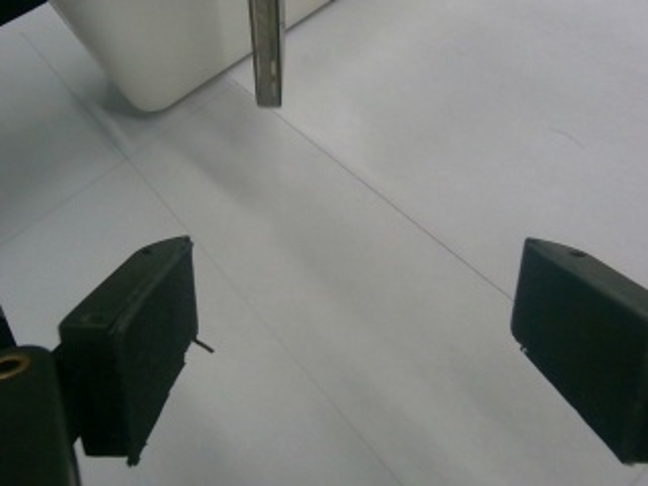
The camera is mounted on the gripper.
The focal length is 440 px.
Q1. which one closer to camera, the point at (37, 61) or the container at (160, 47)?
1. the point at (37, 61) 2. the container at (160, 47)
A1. 2.

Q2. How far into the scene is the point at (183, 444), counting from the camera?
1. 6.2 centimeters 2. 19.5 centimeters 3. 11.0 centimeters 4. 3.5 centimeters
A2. 2.

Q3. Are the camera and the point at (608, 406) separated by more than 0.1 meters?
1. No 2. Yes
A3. 1.

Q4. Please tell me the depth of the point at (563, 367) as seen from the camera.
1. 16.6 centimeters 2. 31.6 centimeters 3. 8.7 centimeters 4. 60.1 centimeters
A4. 3.

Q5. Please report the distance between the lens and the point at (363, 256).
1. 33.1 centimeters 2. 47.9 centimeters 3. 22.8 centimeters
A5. 3.

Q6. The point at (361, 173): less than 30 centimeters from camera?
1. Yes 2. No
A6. 1.

